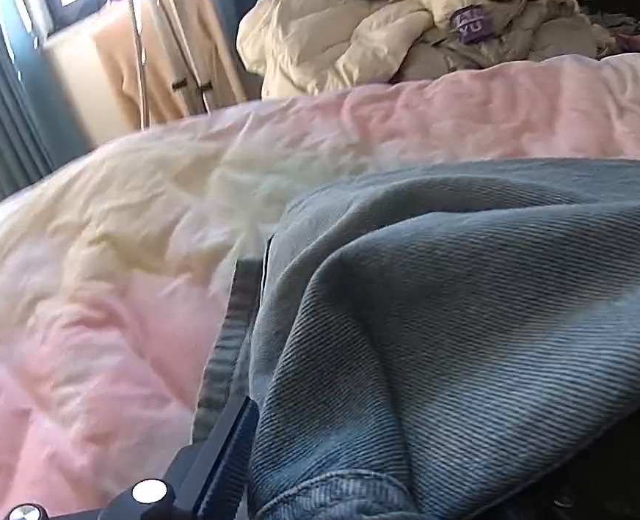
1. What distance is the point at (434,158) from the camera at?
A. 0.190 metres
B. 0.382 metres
B. 0.382 metres
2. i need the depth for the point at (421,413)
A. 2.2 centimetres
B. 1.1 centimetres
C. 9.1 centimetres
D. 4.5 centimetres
C. 9.1 centimetres
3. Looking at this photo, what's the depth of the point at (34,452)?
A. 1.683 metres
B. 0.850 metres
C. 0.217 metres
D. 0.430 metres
C. 0.217 metres
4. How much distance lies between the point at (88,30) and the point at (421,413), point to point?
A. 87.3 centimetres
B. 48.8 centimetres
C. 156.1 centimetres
C. 156.1 centimetres
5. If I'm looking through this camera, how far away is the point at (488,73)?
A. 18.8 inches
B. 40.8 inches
A. 18.8 inches
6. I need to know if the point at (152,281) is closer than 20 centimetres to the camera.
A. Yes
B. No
B. No
